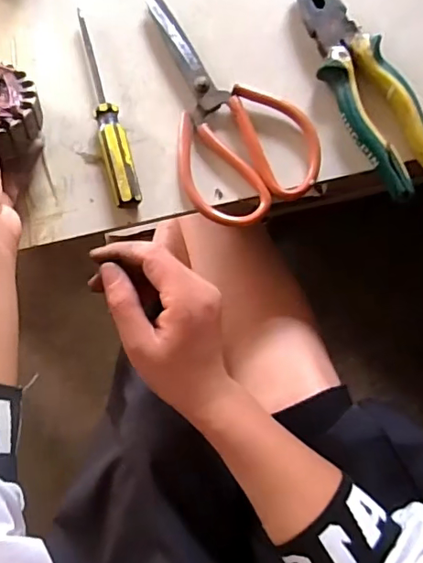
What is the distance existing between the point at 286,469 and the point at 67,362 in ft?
1.889

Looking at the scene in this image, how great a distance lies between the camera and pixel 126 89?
1.457 ft

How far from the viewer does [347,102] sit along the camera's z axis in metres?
0.416

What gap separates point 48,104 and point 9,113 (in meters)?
0.059

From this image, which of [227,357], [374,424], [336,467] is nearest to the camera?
[336,467]

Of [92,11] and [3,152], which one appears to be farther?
[92,11]

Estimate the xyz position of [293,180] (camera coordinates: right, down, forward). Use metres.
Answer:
(0.064, -0.078, 0.419)

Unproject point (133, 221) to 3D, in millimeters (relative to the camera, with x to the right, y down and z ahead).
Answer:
(-64, -48, 430)

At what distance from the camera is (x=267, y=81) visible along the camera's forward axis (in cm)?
44.1

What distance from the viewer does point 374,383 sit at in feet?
2.750

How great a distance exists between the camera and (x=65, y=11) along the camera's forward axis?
45.2cm

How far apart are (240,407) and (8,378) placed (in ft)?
0.517

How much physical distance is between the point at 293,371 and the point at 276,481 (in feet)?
0.377

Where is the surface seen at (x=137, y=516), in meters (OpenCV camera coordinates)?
(-0.060, 0.191, 0.401)

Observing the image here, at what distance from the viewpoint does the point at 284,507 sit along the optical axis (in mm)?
355

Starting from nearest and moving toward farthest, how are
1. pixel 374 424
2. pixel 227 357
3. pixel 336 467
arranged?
pixel 336 467, pixel 374 424, pixel 227 357

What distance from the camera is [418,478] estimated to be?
0.414 m

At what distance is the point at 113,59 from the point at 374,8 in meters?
0.216

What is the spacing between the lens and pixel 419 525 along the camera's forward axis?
0.340m

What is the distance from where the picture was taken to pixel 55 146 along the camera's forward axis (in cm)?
44.1

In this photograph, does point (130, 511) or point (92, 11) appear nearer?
point (130, 511)

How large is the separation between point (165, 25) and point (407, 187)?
0.756 ft

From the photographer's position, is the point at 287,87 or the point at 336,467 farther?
the point at 287,87
